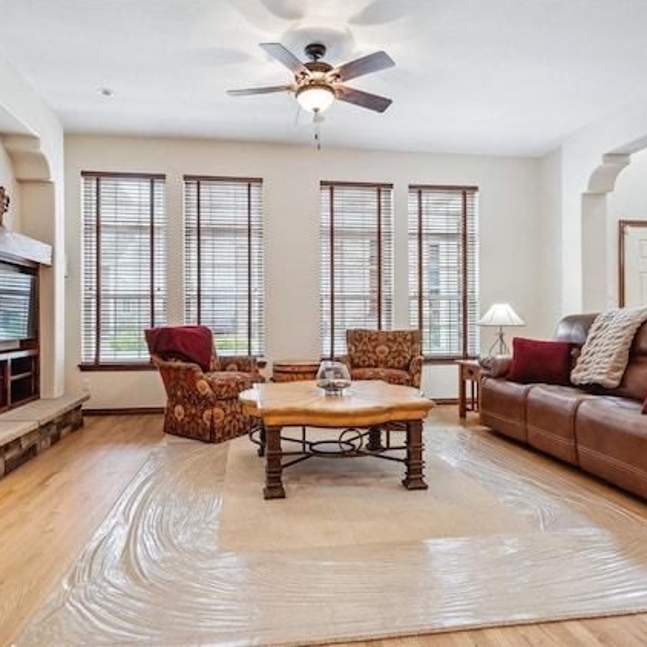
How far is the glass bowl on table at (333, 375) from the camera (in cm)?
319.9
